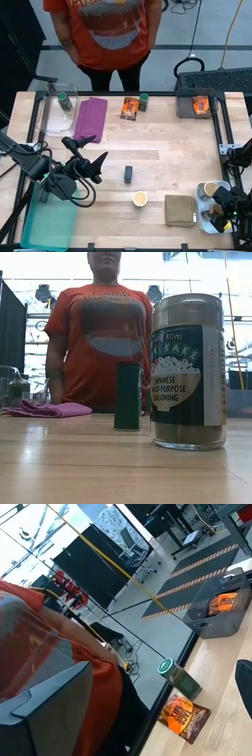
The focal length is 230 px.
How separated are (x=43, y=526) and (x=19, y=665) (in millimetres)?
4886

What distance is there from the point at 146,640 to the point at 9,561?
2929 millimetres

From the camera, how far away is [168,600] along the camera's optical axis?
3.476m

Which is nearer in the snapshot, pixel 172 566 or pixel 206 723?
pixel 206 723

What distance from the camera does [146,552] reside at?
17.944ft

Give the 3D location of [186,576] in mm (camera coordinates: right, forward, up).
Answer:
(970, 3638, 863)

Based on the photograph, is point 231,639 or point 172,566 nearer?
point 231,639

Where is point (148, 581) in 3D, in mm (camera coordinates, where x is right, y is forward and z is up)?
(508, 5061, 1076)

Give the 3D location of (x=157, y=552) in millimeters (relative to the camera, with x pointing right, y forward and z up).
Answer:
(827, 5878, 1983)

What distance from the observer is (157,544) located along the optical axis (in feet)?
18.967

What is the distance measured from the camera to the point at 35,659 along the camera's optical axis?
0.616 meters

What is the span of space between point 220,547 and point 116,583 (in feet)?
9.298

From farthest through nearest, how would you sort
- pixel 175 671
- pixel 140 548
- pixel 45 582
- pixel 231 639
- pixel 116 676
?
pixel 140 548, pixel 45 582, pixel 116 676, pixel 231 639, pixel 175 671

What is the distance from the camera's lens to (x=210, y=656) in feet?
1.917

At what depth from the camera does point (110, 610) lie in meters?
5.582

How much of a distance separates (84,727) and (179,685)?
12.06 inches

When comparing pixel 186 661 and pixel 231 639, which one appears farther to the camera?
pixel 186 661

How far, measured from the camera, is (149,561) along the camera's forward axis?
575.2cm

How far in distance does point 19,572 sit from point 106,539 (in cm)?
222.5

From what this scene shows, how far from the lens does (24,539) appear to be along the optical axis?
4.561 metres

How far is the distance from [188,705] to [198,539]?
4.519 meters

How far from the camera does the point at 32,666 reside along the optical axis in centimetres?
60.4

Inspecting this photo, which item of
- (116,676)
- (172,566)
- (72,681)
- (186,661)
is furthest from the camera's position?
(172,566)
